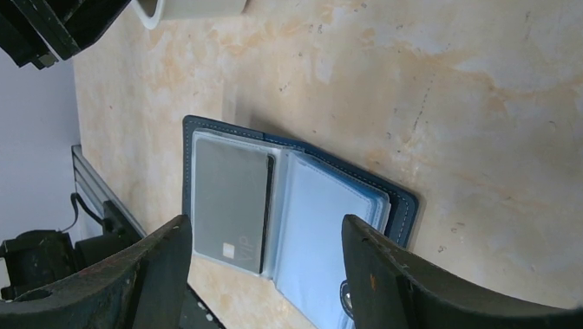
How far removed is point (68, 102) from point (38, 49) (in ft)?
1.88

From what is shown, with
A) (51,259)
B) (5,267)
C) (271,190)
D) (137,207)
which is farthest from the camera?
(137,207)

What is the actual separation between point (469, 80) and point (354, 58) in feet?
0.19

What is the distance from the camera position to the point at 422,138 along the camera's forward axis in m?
0.16

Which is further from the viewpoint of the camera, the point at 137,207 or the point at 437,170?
the point at 137,207

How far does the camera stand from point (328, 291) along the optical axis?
20.5cm

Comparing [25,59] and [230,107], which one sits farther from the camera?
[230,107]

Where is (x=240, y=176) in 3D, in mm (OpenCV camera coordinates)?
(-32, 7, 232)

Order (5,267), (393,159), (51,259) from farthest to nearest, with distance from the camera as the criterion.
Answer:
1. (51,259)
2. (5,267)
3. (393,159)

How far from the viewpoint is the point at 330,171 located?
0.19m

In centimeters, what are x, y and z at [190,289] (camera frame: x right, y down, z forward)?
(-10.6, 13.1, 38.6)

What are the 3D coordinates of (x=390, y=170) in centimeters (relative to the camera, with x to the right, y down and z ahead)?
(4.6, 0.3, 17.8)

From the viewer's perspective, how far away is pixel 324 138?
0.678 ft

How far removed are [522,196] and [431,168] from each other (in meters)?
0.04

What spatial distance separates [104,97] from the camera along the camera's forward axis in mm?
495

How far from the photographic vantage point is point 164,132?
365 mm

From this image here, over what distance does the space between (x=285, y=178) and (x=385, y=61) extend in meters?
0.09

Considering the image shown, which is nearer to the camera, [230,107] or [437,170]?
[437,170]

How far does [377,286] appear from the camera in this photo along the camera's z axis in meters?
0.10

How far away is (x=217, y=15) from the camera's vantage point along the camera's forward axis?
221 millimetres

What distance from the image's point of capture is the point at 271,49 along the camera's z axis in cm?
22.7

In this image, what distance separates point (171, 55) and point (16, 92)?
44.4 centimetres

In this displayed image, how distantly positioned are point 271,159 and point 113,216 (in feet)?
1.30
